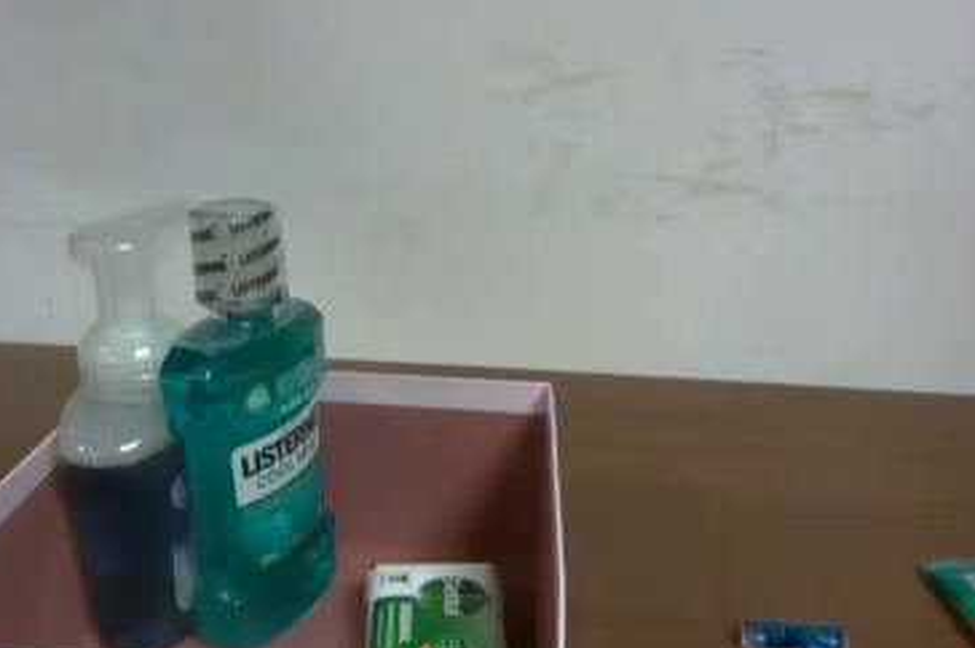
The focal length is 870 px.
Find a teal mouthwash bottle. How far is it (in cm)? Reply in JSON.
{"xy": [242, 368], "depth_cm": 30.3}
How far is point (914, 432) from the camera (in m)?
0.55
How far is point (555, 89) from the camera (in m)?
0.54
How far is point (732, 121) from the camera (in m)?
0.54
